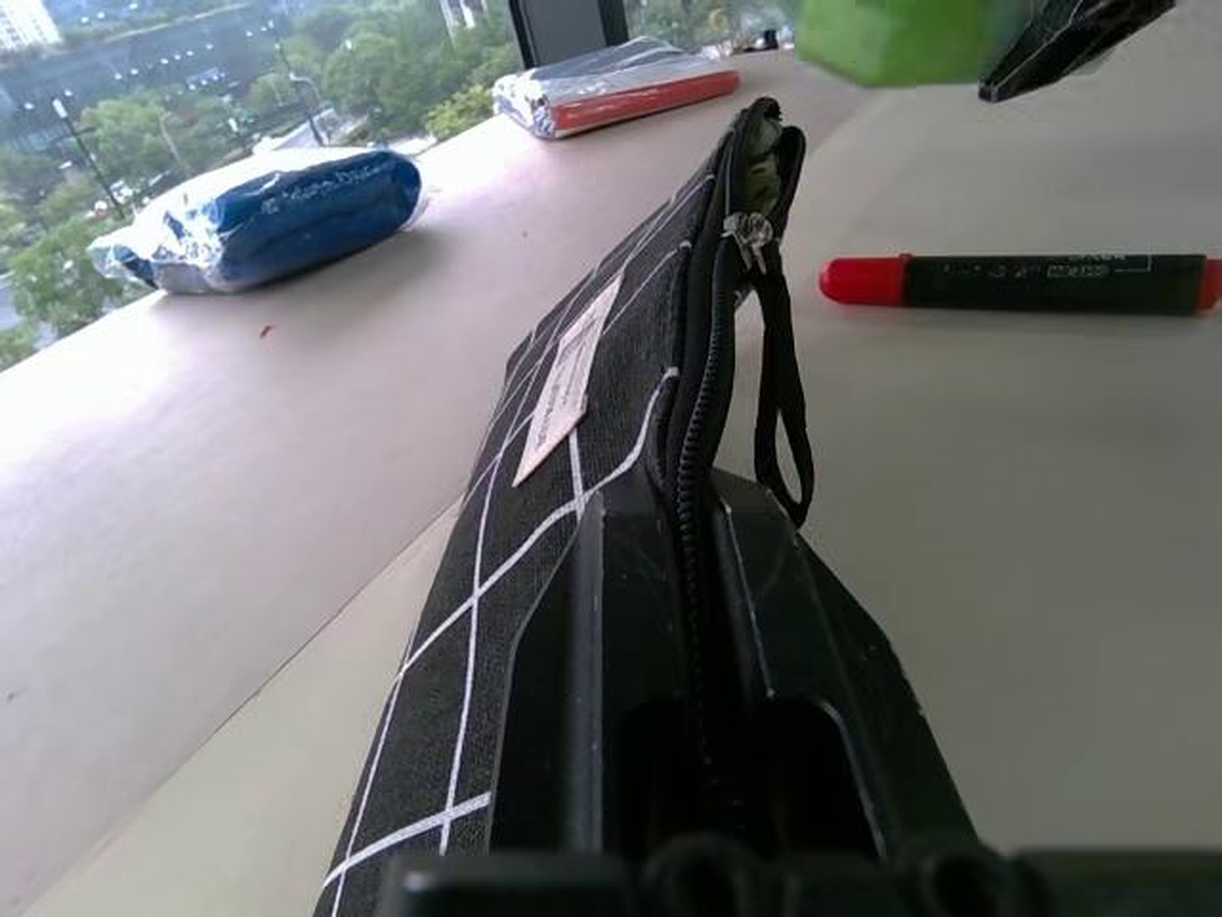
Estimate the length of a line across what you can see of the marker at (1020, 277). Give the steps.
Physical size ≈ 1.8 cm
Edge pixels: (1020, 256), (1020, 312)
Size in the image = 312 - 256 = 56 px
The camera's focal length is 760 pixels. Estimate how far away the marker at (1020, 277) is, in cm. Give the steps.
Depth = focal length × physical size / size in the image = 760 × 1.8 / 56 = 24.4 cm
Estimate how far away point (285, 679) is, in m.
0.192
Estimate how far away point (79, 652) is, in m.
0.216
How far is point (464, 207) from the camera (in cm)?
47.7
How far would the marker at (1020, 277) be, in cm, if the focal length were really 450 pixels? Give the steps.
Depth = focal length × physical size / size in the image = 450 × 1.8 / 56 = 14.5 cm
